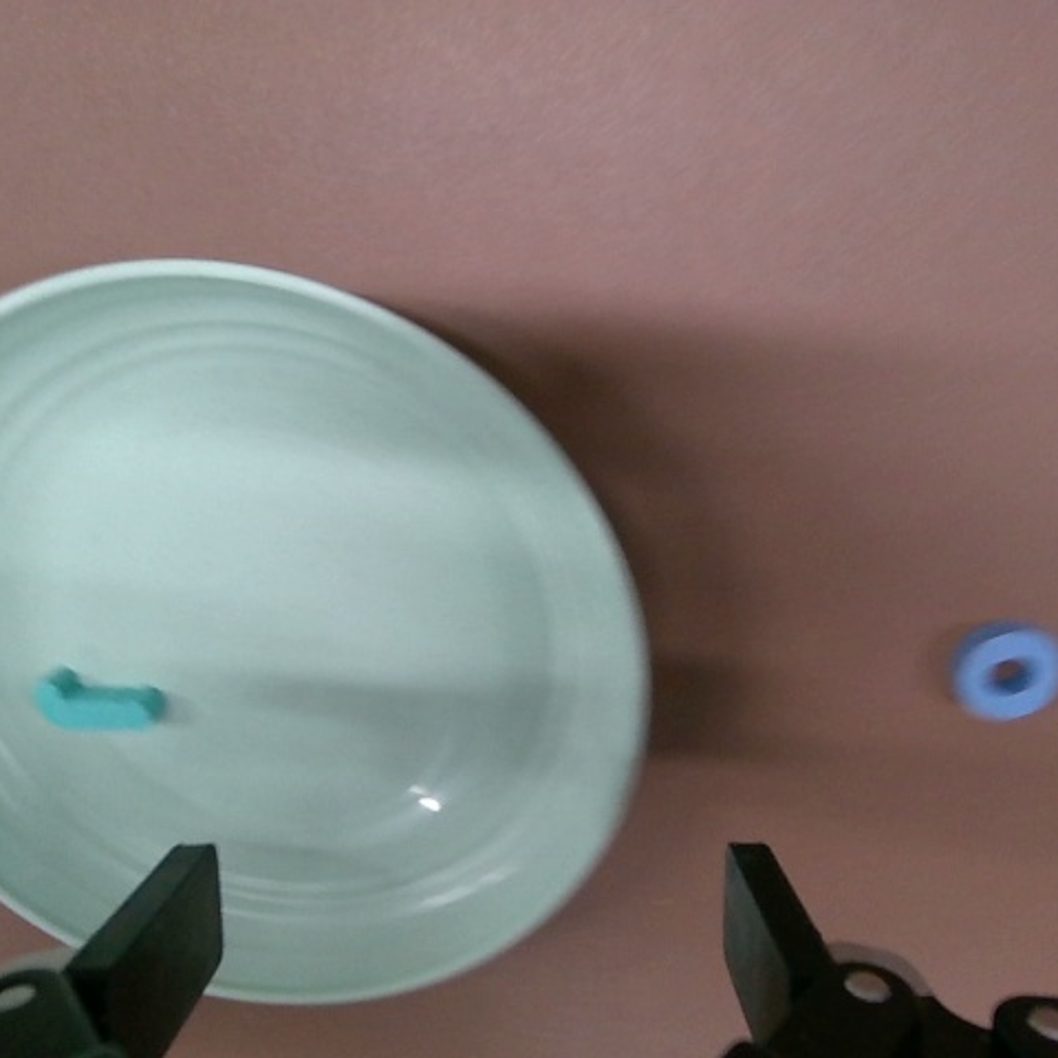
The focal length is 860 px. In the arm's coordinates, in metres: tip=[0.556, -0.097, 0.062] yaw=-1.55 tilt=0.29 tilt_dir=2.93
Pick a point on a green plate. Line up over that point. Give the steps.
Green plate: at (479, 508)
Spot straight below the gripper: (506, 688)
Error right in the picture ≈ -0.006 m
Error up in the picture ≈ 0.049 m
Picture right, in the arm's axes = (cos(yaw), sin(yaw)) = (cos(-1.55), sin(-1.55)) = (0.021, -1.000)
Picture up, in the arm's axes = (-sin(yaw), cos(yaw)) = (1.000, 0.021)
Move = error right × picture right + error up × picture up = -0.006 × (0.021, -1.000) + 0.049 × (1.000, 0.021) = (0.049, 0.007) m
New position = tip + move = (0.556, -0.097) + (0.049, 0.007) = (0.605, -0.090) m
Distance to move = √(0.049² + 0.007²) = 0.049 m
Lined up before the move (within 0.02 m)? 0.049 ≥ 0.02, so no
